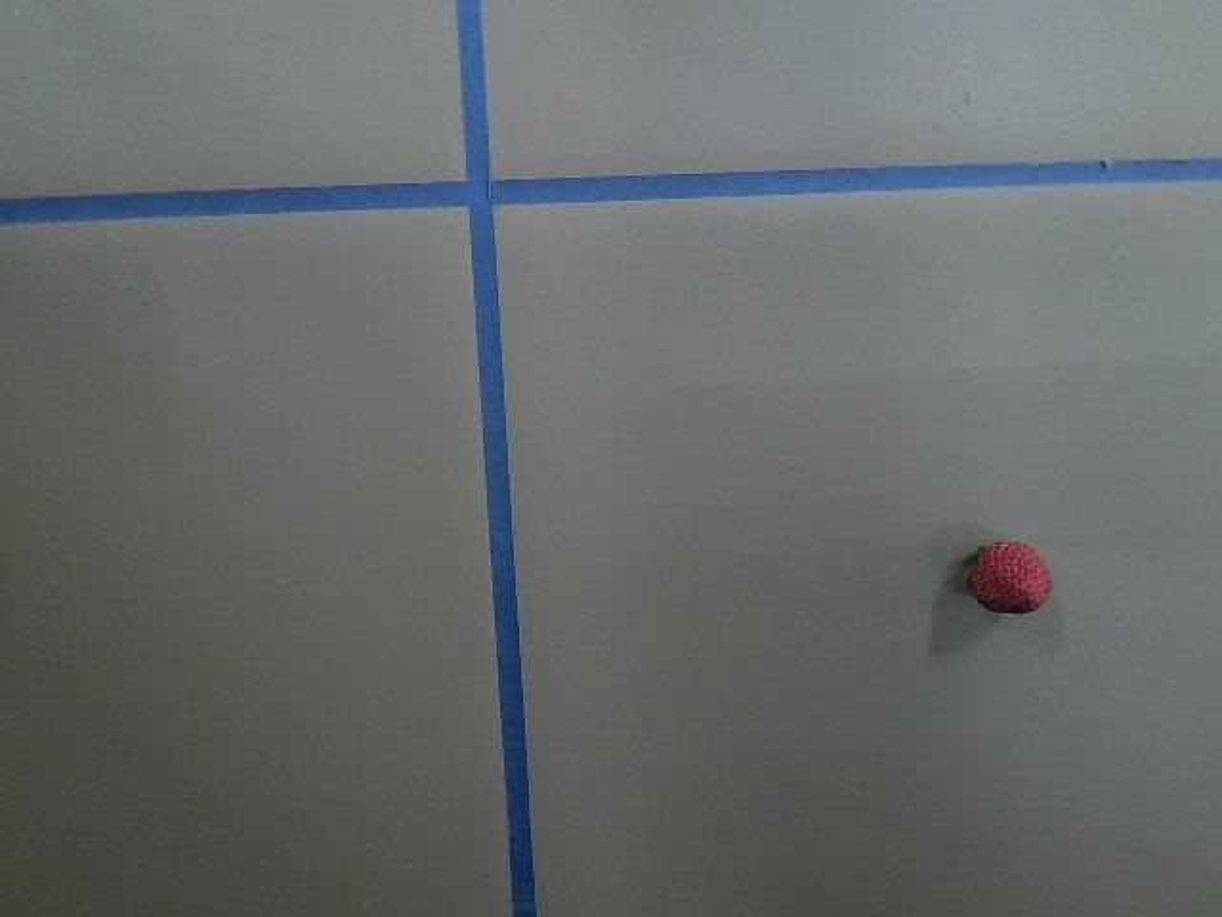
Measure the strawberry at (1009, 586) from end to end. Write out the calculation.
True span ~ 2.9 cm
Edge pixels: (1009, 543), (1009, 612)
Span in the image = 612 - 543 = 69 px
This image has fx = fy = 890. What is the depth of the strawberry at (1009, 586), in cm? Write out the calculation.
Depth = focal length * true span / span in the image = 890 * 2.9 / 69 = 37.4 cm
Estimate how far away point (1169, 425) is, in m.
0.39
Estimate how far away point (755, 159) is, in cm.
36.5
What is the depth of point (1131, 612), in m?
0.39
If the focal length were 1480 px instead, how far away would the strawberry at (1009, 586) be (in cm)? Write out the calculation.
Depth = focal length * true span / span in the image = 1480 * 2.9 / 69 = 62.2 cm
